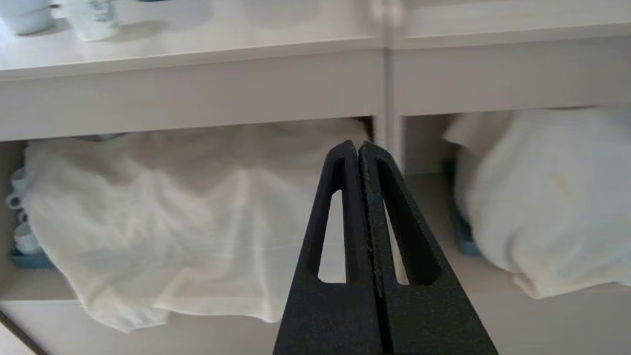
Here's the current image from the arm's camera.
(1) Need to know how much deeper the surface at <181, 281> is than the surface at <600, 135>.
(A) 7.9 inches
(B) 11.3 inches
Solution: A
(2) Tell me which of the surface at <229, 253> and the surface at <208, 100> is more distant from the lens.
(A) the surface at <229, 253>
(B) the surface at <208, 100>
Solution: A
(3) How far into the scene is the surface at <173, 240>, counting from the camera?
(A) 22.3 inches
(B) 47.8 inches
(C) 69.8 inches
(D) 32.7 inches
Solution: D
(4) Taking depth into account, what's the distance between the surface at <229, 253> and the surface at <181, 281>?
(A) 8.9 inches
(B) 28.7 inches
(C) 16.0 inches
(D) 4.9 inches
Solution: D
